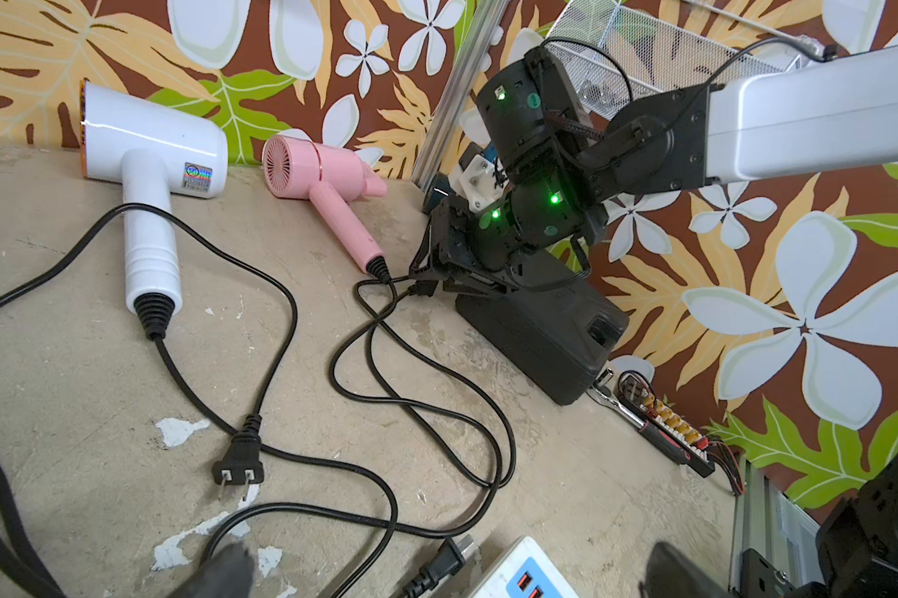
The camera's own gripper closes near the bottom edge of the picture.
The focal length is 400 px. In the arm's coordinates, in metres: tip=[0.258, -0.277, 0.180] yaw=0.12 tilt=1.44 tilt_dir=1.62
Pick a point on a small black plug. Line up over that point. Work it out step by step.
Small black plug: at (236, 469)
Going straight down, the gripper lands: below the image
Gap right in the image ≈ -0.073 m
Gap up in the image ≈ 0.106 m
Image right, in the arm's axes = (cos(yaw), sin(yaw)) = (cos(0.12), sin(0.12)) = (0.993, 0.120)
Image up, in the arm's axes = (-sin(yaw), cos(yaw)) = (-0.120, 0.993)
Move = gap right × image right + gap up × image up = -0.073 × (0.993, 0.120) + 0.106 × (-0.120, 0.993) = (-0.085, 0.096) m
Goal = tip + move = (0.258, -0.277) + (-0.085, 0.096) = (0.173, -0.181) m
Length of the move = √((-0.085)² + 0.096²) = 0.128 m
Lined up before the move (within 0.02 m)? 0.128 ≥ 0.02, so no
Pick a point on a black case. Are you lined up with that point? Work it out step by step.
Black case: at (555, 330)
Going straight down, the gripper lands: below the image
Gap right in the image ≈ 0.178 m
Gap up in the image ≈ 0.336 m
Image right, in the arm's axes = (cos(yaw), sin(yaw)) = (cos(0.12), sin(0.12)) = (0.993, 0.120)
Image up, in the arm's axes = (-sin(yaw), cos(yaw)) = (-0.120, 0.993)
Move = gap right × image right + gap up × image up = 0.178 × (0.993, 0.120) + 0.336 × (-0.120, 0.993) = (0.136, 0.355) m
Goal = tip + move = (0.258, -0.277) + (0.136, 0.355) = (0.394, 0.078) m
Length of the move = √(0.136² + 0.355²) = 0.380 m
Lined up (within 0.02 m)? 0.380 ≥ 0.02, so no
